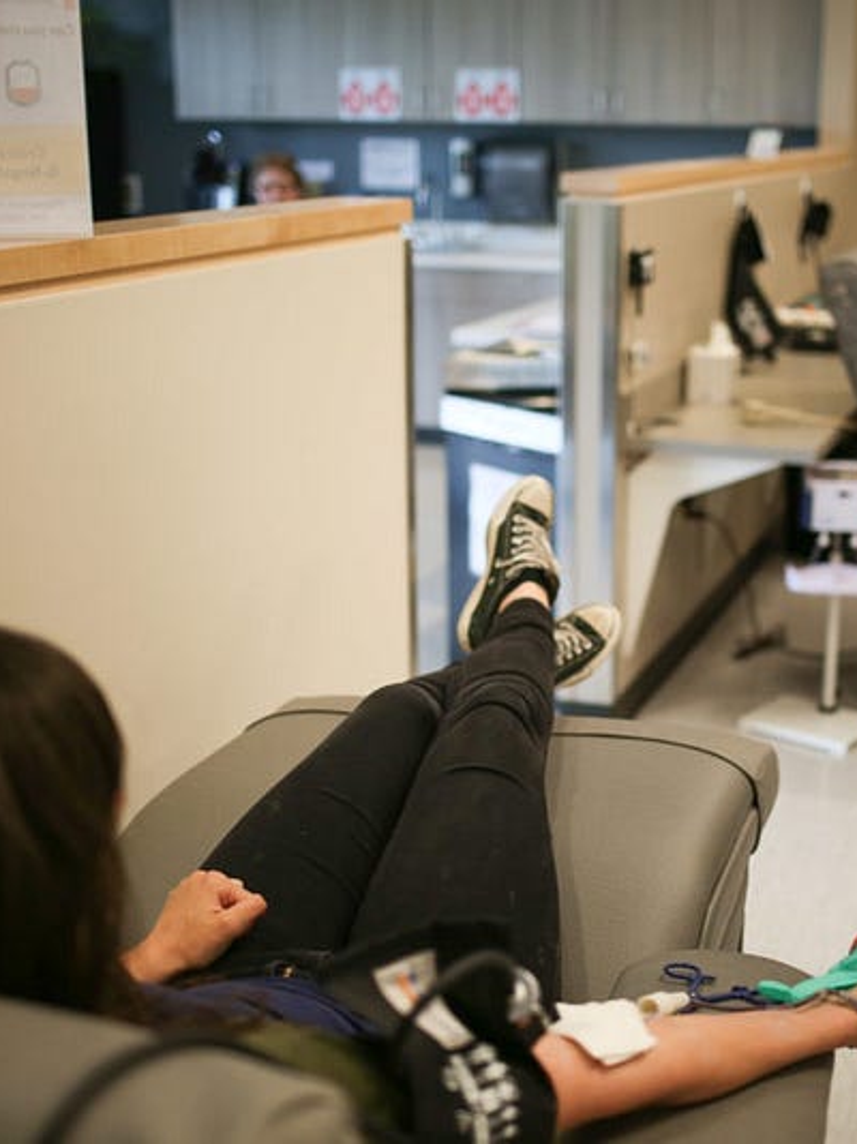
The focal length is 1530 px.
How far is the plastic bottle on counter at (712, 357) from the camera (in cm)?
362.5
